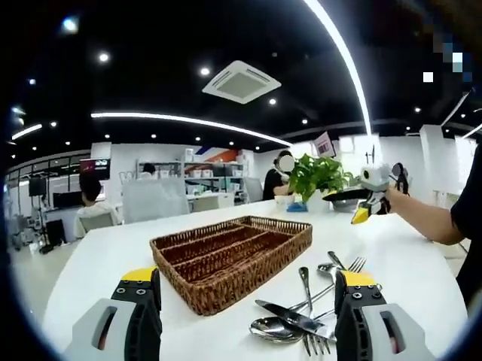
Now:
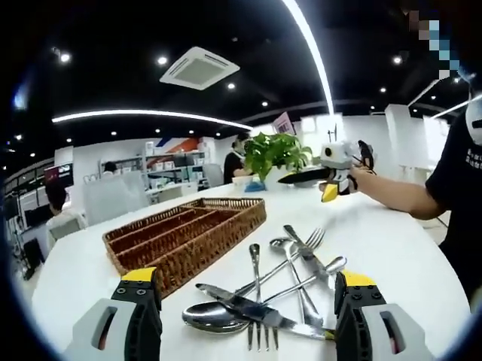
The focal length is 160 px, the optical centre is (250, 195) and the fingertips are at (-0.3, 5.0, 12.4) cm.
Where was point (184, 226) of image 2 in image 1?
[238, 244]
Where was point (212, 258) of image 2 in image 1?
[267, 277]
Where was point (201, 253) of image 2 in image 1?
[259, 273]
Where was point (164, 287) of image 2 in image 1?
[225, 301]
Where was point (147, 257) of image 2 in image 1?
[202, 270]
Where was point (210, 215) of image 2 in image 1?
[262, 235]
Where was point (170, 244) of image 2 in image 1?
[224, 259]
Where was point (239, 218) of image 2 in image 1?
[292, 242]
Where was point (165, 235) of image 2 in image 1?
[221, 251]
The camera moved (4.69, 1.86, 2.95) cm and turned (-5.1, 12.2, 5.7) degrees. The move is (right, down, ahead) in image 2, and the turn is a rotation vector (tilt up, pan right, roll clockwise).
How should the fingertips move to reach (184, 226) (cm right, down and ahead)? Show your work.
In image 1: (238, 244)
Lens distortion: too large to triangulate
Depth ≈ 28.9 cm
Right of the camera ≈ -12.9 cm
Down from the camera ≈ 6.2 cm
Offset = (right, down, depth) − fingertips = (-12.9, 6.2, 28.9) − (-0.3, 5.0, 12.4) = (-12.6, 1.2, 16.5) cm
Is that point where the fingertips would close? no
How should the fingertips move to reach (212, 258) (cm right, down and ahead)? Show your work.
In image 1: (267, 277)
Lens distortion: too large to triangulate
Depth ≈ 23.3 cm
Right of the camera ≈ -6.0 cm
Down from the camera ≈ 10.0 cm
Offset = (right, down, depth) − fingertips = (-6.0, 10.0, 23.3) − (-0.3, 5.0, 12.4) = (-5.7, 5.0, 10.9) cm
Is that point where the fingertips would close? no
